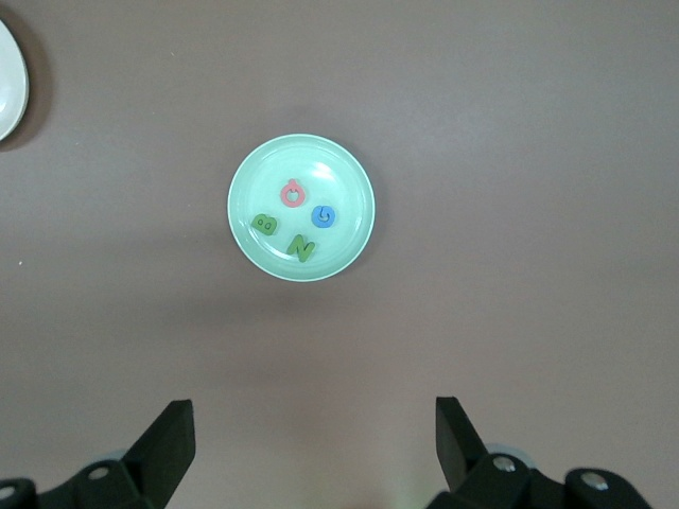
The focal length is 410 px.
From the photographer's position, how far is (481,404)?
0.628 m

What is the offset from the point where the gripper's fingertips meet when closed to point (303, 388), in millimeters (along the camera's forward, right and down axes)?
(466, -47, 144)

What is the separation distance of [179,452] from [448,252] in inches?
19.55

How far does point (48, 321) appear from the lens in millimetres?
621

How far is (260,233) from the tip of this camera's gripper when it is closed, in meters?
0.435

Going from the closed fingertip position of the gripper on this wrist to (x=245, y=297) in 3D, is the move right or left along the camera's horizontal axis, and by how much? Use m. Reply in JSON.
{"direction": "left", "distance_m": 0.131}

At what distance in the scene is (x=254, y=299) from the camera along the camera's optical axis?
60.5 centimetres

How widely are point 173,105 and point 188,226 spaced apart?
6.52 inches

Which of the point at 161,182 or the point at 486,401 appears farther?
the point at 486,401

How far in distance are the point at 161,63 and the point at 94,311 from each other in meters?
0.373

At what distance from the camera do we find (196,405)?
0.641 metres

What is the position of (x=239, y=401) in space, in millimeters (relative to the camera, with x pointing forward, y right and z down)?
(638, -160, 226)

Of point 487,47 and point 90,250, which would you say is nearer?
point 487,47

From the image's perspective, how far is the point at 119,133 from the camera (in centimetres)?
56.3

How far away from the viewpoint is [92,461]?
0.666 meters

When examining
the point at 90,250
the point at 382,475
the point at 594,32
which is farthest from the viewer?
the point at 382,475

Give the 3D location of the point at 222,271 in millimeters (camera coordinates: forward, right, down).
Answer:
(597, -174, 23)

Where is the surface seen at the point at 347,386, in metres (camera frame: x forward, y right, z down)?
(0.627, 0.009, 0.199)

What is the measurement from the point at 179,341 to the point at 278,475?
271 millimetres

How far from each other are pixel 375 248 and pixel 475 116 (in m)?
0.224

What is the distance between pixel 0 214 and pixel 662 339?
98.4 centimetres

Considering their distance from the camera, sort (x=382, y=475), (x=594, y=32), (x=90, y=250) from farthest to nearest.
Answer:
(x=382, y=475) → (x=90, y=250) → (x=594, y=32)

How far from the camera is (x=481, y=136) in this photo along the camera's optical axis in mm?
551

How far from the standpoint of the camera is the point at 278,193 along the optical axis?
0.568m

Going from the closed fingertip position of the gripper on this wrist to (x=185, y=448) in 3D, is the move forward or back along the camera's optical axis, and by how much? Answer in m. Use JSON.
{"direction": "back", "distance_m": 0.023}

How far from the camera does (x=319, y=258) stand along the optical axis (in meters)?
0.580

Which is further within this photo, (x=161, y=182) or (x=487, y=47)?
(x=161, y=182)
